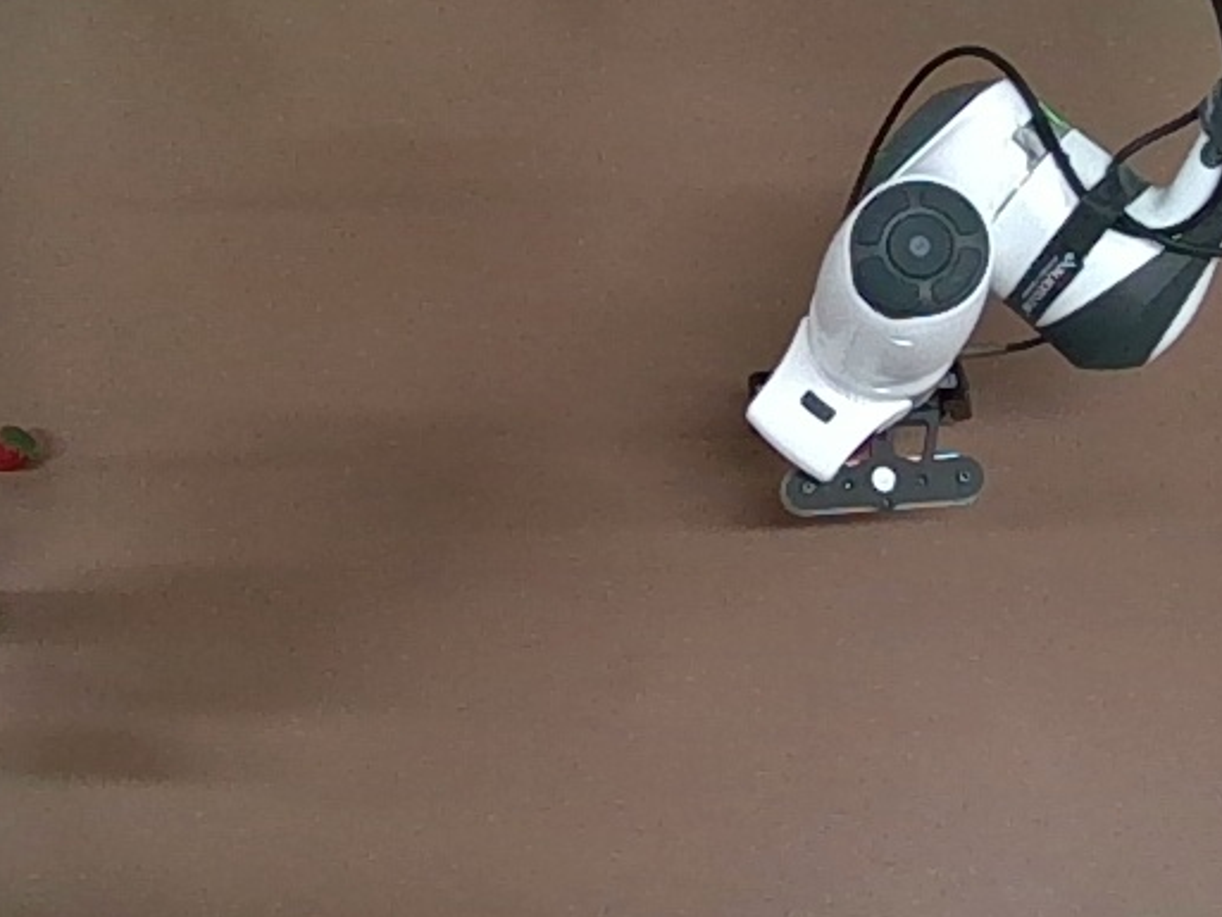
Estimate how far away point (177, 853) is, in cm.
101.8
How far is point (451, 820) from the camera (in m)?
1.027
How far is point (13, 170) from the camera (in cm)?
118.0
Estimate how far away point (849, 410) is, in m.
0.889
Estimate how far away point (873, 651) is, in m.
1.062
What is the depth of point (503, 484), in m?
1.101
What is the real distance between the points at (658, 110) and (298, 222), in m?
0.286
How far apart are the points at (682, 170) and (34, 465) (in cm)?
51.8
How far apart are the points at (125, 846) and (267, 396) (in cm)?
32.3
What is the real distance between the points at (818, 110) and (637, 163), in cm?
14.5
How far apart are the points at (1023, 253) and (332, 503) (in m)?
0.535
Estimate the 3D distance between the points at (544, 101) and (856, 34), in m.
0.249
